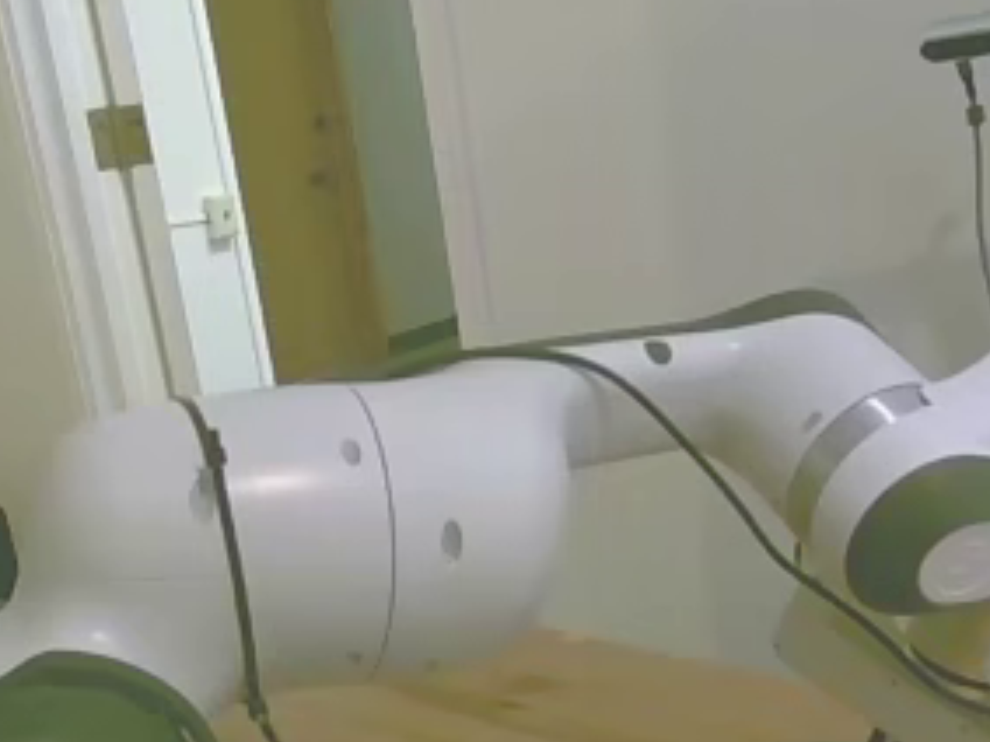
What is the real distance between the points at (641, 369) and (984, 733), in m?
0.27
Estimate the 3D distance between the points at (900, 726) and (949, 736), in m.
0.03
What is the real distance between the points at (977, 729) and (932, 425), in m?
0.21
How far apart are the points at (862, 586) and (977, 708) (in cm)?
16.2
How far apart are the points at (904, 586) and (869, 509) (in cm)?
3.8
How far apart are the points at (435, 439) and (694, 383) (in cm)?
20.2
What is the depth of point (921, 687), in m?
0.72
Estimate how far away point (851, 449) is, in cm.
58.8
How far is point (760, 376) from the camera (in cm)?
63.9
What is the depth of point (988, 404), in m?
0.59
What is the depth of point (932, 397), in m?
0.60
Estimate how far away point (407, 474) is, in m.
0.45
